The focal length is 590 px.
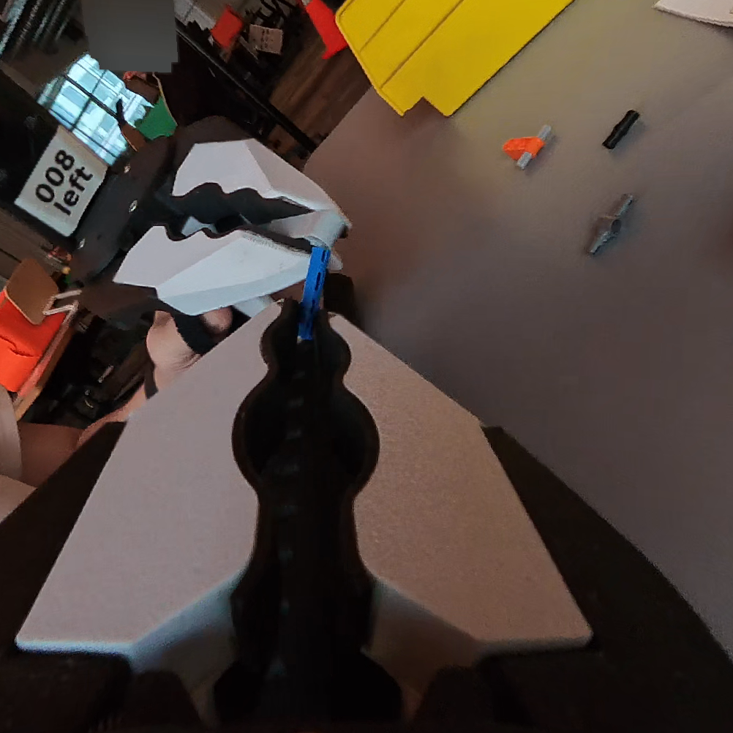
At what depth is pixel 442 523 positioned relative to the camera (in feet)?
0.261

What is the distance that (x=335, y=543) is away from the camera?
0.217 metres

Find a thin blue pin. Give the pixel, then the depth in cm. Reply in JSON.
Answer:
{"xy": [314, 291], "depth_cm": 14.8}

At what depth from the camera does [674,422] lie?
6.65 inches

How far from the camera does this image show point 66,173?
0.246m

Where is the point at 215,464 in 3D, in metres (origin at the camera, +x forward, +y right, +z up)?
(0.086, -0.023, -0.015)

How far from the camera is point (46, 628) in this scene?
0.207 feet

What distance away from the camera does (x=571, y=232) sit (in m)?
0.246

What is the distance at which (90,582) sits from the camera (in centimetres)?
6.8

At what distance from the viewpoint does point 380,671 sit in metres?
0.184

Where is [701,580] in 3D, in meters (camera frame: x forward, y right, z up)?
(0.143, 0.075, -0.049)
